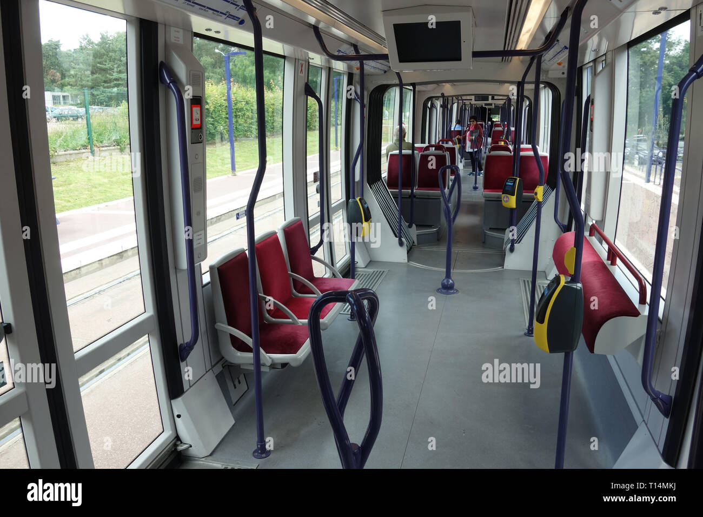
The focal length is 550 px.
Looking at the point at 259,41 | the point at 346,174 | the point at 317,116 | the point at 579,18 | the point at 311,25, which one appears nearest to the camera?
the point at 579,18

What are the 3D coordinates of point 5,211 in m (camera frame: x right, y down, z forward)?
(-1.28, -0.17, 2.03)

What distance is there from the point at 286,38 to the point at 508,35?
1.60 meters

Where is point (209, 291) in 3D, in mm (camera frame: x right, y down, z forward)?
(-946, 218, 3646)

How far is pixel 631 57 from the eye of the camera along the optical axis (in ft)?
14.6

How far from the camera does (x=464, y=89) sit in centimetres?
991

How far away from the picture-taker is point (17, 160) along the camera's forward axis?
2.07 meters

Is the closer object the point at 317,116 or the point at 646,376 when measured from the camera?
the point at 646,376

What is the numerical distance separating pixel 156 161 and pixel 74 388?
1.24m

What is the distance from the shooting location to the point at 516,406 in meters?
3.73

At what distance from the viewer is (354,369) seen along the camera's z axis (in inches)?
69.5

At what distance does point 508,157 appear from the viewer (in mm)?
8602

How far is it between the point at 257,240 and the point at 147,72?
1549mm

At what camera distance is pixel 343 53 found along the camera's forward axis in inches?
194

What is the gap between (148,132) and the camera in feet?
9.55

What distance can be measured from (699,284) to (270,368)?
2.45 m

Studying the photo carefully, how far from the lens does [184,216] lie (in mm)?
3043

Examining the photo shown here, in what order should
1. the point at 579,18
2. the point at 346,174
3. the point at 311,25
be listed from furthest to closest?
the point at 346,174 → the point at 311,25 → the point at 579,18

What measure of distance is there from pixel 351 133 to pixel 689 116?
15.2 ft

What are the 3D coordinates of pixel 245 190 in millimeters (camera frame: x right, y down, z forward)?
(-853, -548, 4414)

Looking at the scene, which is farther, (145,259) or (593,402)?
(593,402)

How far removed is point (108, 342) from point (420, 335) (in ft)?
9.45

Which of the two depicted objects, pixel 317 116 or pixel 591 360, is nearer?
pixel 591 360
